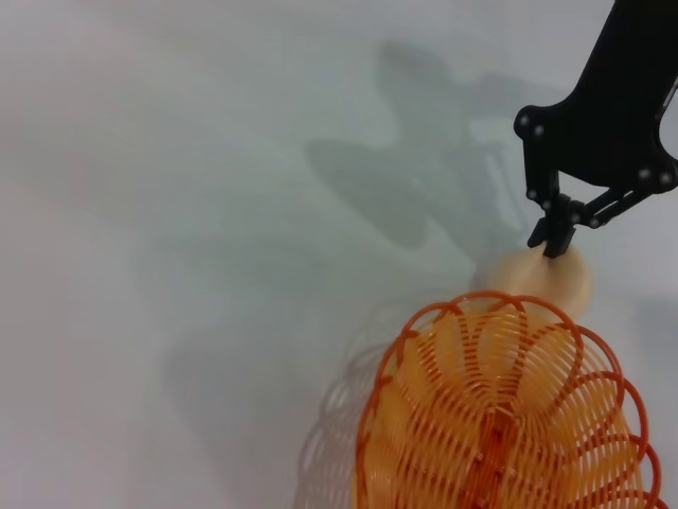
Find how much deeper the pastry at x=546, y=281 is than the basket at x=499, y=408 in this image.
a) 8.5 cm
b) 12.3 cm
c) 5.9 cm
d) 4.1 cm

c

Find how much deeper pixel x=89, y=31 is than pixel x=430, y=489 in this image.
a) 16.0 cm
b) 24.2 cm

a

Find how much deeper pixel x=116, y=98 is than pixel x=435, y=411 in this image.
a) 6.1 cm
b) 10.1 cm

b

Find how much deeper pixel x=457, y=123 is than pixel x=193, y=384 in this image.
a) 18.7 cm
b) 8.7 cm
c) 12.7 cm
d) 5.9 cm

a

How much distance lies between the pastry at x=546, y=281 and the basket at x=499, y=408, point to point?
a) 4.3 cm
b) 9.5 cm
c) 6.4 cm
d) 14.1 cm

b

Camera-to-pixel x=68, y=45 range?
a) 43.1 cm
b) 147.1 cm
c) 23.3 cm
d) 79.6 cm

a

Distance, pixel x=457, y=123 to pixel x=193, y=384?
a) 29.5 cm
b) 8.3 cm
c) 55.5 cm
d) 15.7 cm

a

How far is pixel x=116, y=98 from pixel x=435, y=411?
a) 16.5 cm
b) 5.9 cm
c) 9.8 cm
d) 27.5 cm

d

